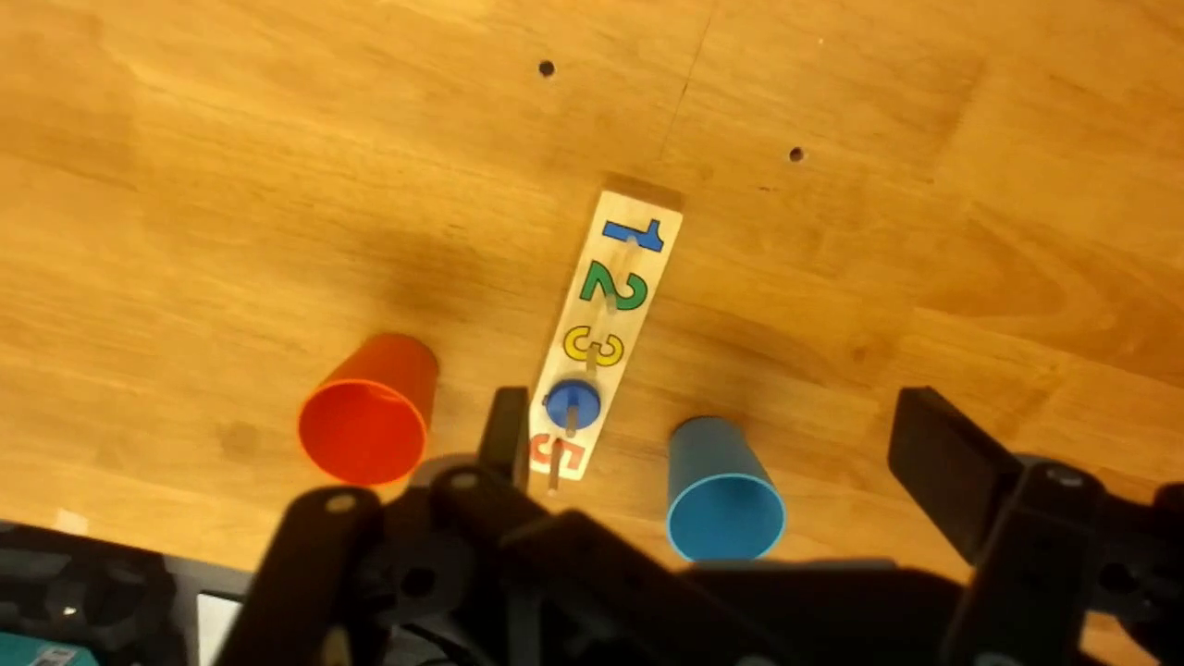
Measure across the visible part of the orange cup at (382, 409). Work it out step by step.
True size ≈ 7.6 cm
Opposite edges: (308, 397), (430, 418)
Size in pixels = √((430 - 308)² + (418 - 397)²) = 124 px
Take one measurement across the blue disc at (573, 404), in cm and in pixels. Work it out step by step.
True size ≈ 3.8 cm
Opposite edges: (546, 404), (600, 404)
Size in pixels = 600 - 546 = 54 px
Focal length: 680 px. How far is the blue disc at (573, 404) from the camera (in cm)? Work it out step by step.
Distance = focal length × true size / size in pixels = 680 × 3.8 / 54 = 47.9 cm
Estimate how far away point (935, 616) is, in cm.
8.6
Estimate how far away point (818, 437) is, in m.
0.504
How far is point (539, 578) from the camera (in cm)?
8.7
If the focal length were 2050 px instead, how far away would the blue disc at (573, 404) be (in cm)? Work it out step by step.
Distance = focal length × true size / size in pixels = 2050 × 3.8 / 54 = 144.3 cm
